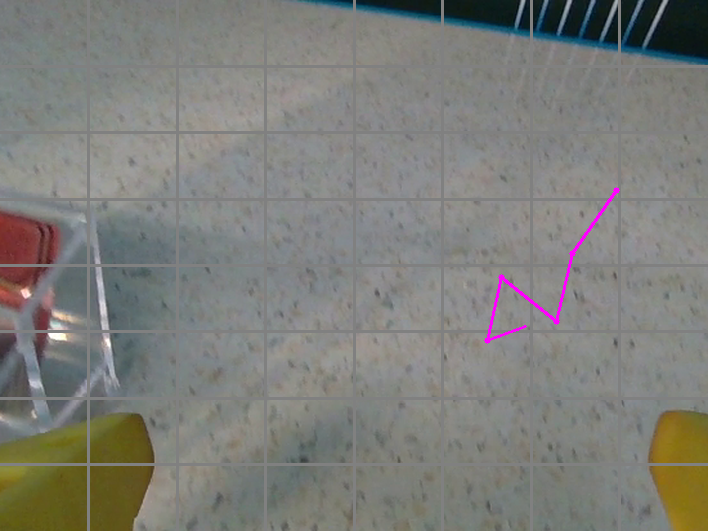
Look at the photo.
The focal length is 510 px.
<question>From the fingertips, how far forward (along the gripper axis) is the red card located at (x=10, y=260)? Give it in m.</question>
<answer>around 0.054 meters</answer>
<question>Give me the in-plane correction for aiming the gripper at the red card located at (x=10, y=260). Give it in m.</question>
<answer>left 0.107 meters, up 0.009 meters</answer>
